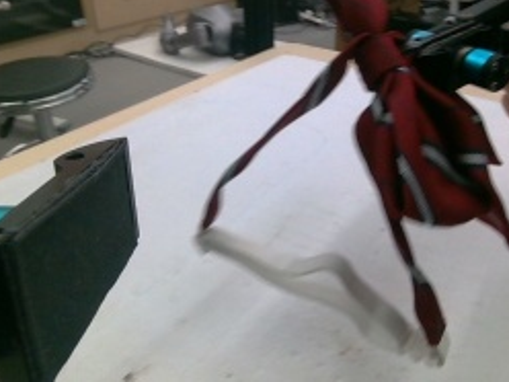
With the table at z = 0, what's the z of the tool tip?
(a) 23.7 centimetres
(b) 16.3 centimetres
b
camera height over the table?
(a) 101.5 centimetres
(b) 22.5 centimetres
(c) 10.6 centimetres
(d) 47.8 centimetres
b
